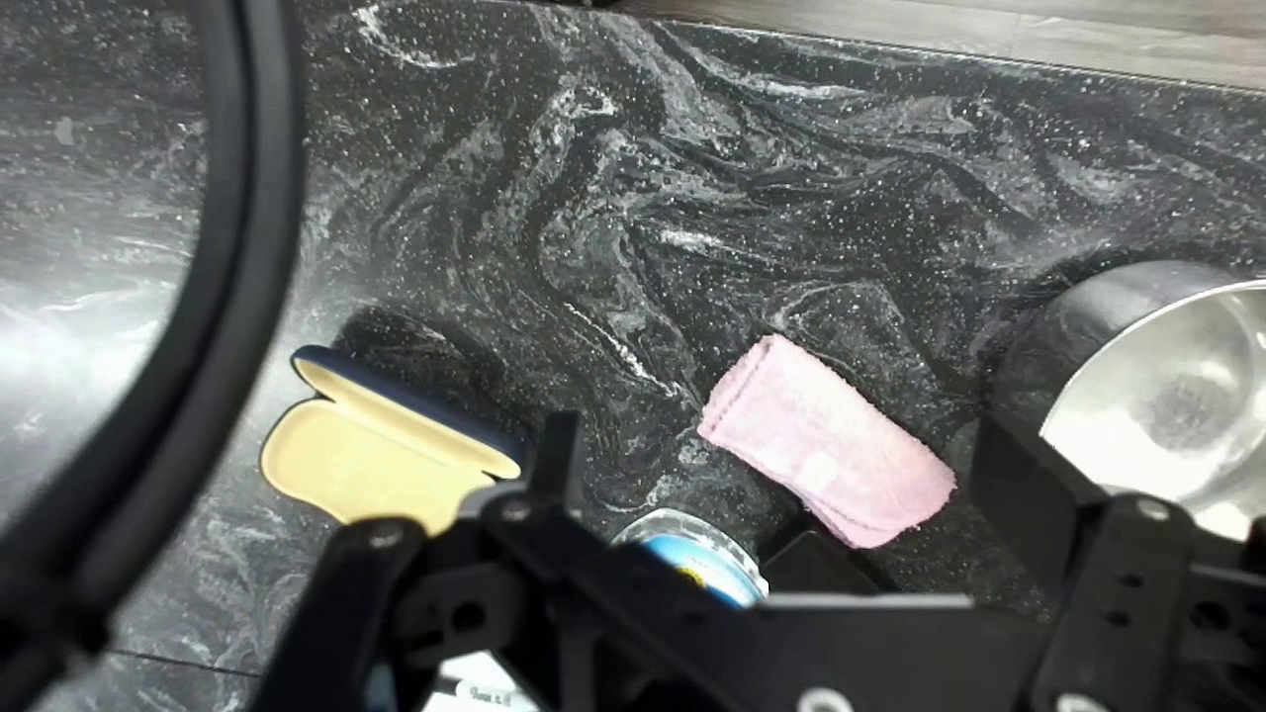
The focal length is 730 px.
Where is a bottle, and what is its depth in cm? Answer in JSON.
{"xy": [738, 555], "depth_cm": 47.5}
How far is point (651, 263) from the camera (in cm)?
43.3
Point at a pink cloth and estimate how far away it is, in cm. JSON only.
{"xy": [827, 446], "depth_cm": 43.7}
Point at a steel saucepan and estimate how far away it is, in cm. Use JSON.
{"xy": [1178, 387], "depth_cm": 42.3}
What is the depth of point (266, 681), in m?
0.08
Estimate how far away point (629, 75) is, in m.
0.40
